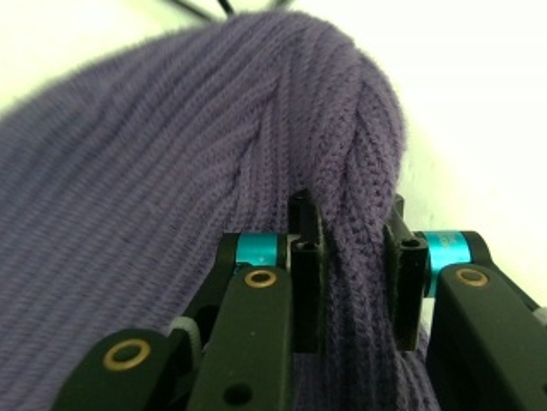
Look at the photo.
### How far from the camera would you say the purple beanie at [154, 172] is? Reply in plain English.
The purple beanie at [154, 172] is at a depth of 134 mm.

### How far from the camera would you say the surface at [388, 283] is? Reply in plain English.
The surface at [388, 283] is at a depth of 83 mm.

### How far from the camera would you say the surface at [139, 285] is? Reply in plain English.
The surface at [139, 285] is at a depth of 120 mm.

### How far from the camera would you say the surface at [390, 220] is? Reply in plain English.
The surface at [390, 220] is at a depth of 88 mm.

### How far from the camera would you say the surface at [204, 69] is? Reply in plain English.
The surface at [204, 69] is at a depth of 134 mm.

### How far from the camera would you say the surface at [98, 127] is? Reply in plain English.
The surface at [98, 127] is at a depth of 141 mm.

